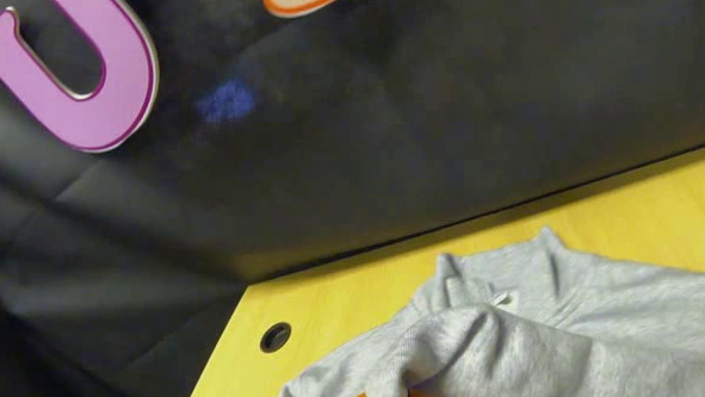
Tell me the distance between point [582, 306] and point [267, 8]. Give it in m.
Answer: 0.424 m
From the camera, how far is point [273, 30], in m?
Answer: 0.341 m
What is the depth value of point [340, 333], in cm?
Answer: 42.5 cm
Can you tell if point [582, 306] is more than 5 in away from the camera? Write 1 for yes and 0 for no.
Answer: 1
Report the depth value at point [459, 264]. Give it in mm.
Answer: 414 mm
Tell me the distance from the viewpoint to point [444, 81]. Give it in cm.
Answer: 36.5 cm
